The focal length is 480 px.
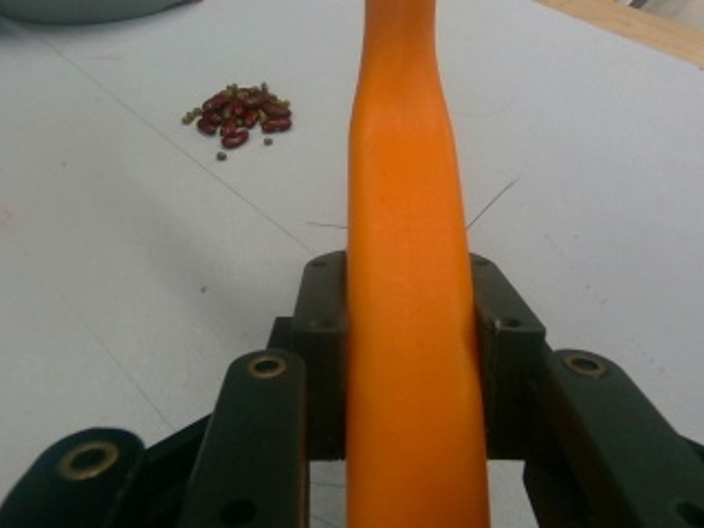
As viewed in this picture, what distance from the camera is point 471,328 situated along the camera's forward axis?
0.270 feet

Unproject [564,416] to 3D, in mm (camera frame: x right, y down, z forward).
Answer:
(28, 20, 63)

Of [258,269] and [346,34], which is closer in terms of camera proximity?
[258,269]

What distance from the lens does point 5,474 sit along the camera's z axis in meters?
0.165

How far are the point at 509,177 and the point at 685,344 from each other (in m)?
0.114

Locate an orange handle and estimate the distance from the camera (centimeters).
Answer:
(410, 331), 8.1 centimeters

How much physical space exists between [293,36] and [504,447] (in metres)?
0.329

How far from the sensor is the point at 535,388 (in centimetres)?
7.4

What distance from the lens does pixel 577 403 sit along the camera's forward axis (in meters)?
0.062

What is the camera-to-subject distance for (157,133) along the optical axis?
0.894 ft

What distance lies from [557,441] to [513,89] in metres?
0.288

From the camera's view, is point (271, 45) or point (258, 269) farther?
point (271, 45)

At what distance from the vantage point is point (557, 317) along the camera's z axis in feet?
0.683

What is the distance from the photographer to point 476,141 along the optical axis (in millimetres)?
275

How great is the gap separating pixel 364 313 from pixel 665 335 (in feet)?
0.591

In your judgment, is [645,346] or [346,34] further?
[346,34]

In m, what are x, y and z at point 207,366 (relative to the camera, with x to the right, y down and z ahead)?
(-0.057, 0.041, 0.191)

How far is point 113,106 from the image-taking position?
0.937 feet
